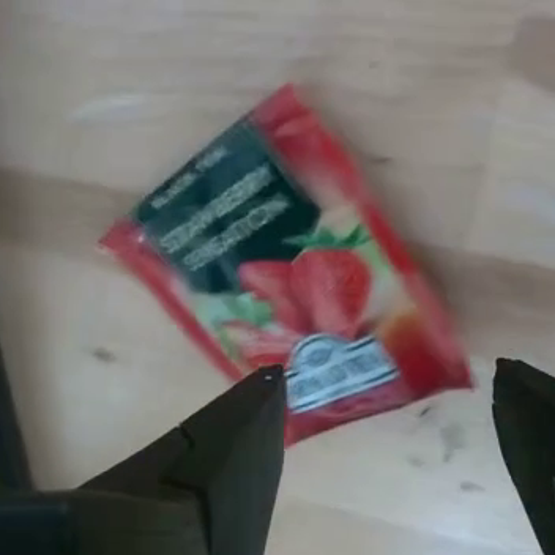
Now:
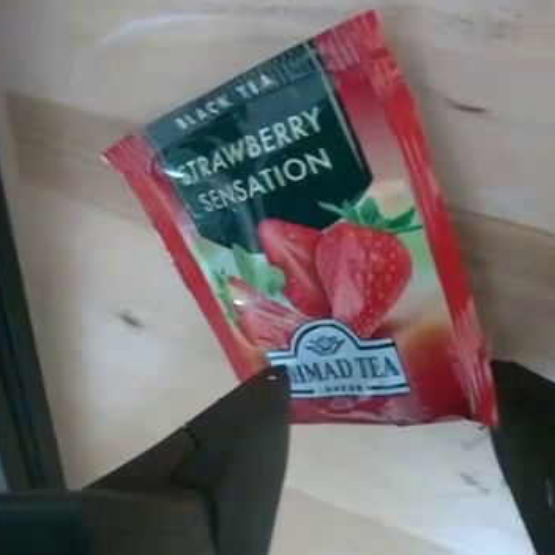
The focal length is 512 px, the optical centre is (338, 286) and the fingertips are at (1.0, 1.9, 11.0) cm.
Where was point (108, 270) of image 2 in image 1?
[78, 312]
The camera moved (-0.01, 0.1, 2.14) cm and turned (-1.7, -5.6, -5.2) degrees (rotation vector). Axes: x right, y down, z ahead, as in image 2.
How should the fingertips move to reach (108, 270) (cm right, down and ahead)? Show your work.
Same point in image 1: (78, 312)
Lens distortion: small
Without the rotation = (78, 312) rotated by (1.7, 5.6, 5.2) degrees = (138, 276)
Parallax in x = 138 - 108 = 30 px
Pixels from centre = 138 - 338 = -200 px
Depth = (focal length * move right - pixels from centre * move ahead) / parallax = (512 * (-0.01) - (-200) * 2.14) / 30 = (-5.12 - (-428)) / 30 = 422.88 / 30 = 14.1 cm
Right of the camera = (x - centre x) * depth / focal length = (108 - 338) * 14.1 / 512 = -6.3 cm
Down from the camera = (y - centre y) * depth / focal length = (270 - 286) * 14.1 / 512 = -0.4 cm
From the fingertips = (right, down, depth) - fingertips = (-6.3, -0.4, 14.1) - (1.0, 1.9, 11.0) = (-7.3, -2.3, 3.1) cm
Between the fingers? no
